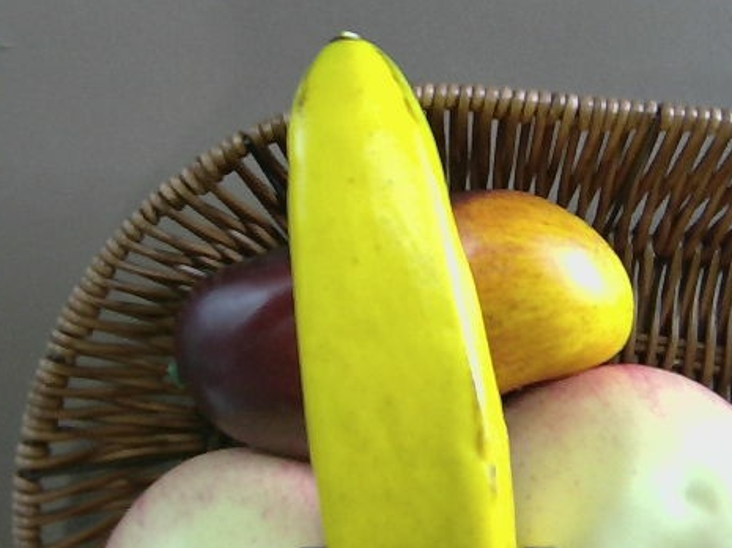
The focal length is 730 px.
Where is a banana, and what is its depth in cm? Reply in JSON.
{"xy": [408, 435], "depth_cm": 13.3}
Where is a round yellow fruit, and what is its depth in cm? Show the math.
Location: (554, 290)
Opposite edges: (528, 193), (575, 373)
Span in pixels = √((575 - 528)² + (373 - 193)²) = 186 px
True span ≈ 4.7 cm
Distance from the camera = focal length · true span / span in pixels = 730 · 4.7 / 186 = 18.4 cm
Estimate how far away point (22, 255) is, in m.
0.250
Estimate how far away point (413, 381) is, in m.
0.134
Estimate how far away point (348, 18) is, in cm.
24.3
